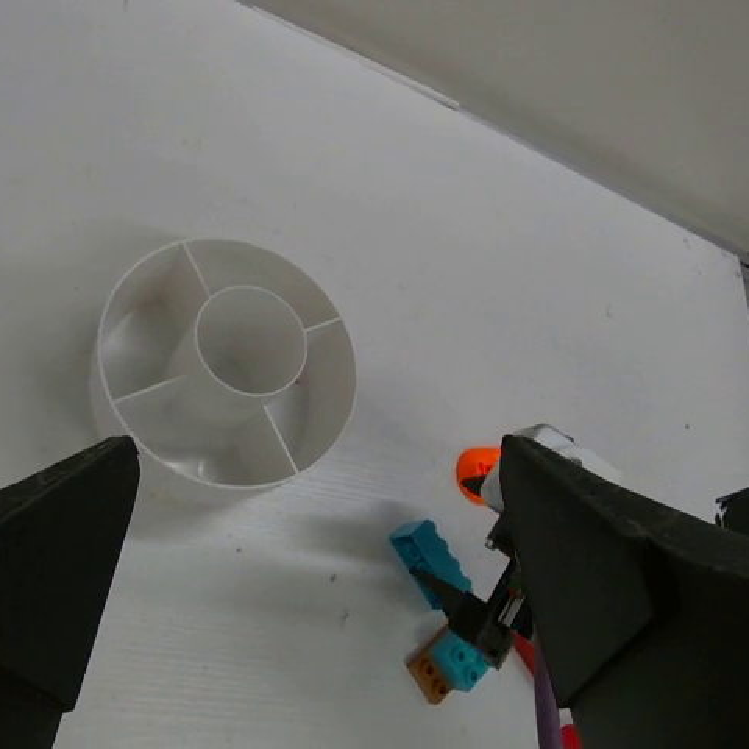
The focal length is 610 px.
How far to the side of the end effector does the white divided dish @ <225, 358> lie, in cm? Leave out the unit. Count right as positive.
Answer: -6.4
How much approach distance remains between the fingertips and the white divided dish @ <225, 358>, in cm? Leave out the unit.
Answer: 17.0
